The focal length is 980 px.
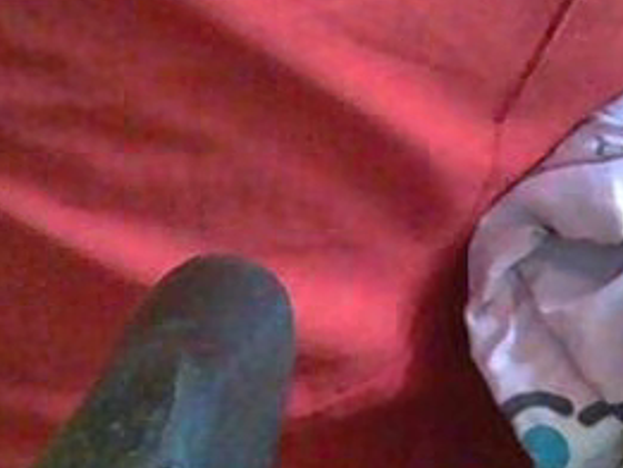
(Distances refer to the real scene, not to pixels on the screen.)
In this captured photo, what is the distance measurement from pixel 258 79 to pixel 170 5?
0.041 m

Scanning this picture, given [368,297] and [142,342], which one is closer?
[142,342]

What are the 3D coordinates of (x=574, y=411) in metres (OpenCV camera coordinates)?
(0.122, 0.083, 0.433)

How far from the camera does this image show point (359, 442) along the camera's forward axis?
0.485m

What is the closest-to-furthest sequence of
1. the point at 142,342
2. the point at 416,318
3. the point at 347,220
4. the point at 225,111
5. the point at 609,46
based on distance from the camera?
the point at 142,342 < the point at 225,111 < the point at 347,220 < the point at 609,46 < the point at 416,318

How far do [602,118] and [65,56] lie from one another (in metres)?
0.320

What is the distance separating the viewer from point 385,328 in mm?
448

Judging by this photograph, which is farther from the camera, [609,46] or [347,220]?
[609,46]

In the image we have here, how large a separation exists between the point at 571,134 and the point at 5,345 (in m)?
0.303

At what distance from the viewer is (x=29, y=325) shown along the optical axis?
31.4 cm

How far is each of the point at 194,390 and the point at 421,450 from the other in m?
0.465

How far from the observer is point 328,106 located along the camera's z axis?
306 millimetres

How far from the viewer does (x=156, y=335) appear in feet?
0.277

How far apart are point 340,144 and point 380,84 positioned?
0.025 metres

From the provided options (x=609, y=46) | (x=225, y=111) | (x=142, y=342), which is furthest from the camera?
(x=609, y=46)

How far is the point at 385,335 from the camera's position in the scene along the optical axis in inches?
17.78

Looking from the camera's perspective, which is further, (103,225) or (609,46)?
(609,46)

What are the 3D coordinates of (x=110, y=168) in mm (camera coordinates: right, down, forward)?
(-56, -18, 280)

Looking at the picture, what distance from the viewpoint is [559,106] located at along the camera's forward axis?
1.455 ft

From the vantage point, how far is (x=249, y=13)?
10.28 inches

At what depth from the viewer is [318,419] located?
0.450m

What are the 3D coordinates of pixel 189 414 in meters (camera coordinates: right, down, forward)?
(-0.009, 0.013, 0.072)
